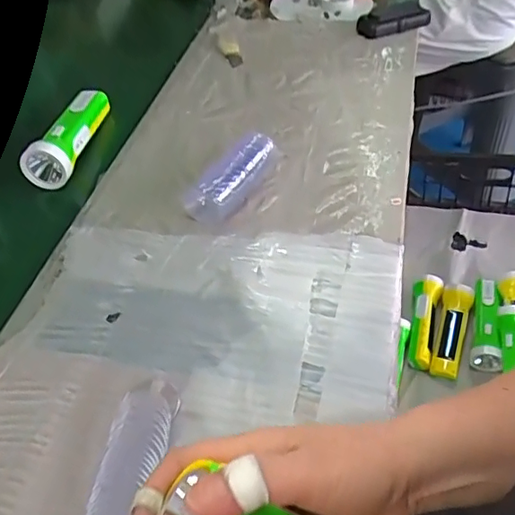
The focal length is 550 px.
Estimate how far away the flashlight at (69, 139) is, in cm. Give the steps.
Endpoints: (98, 89), (35, 185)
Physical size: about 12.6 cm
Apparent size = sqrt((98 - 35)^2 + (185 - 89)^2) = 115 px
Depth = focal length * physical size / apparent size = 550 * 12.6 / 115 = 60.3 cm
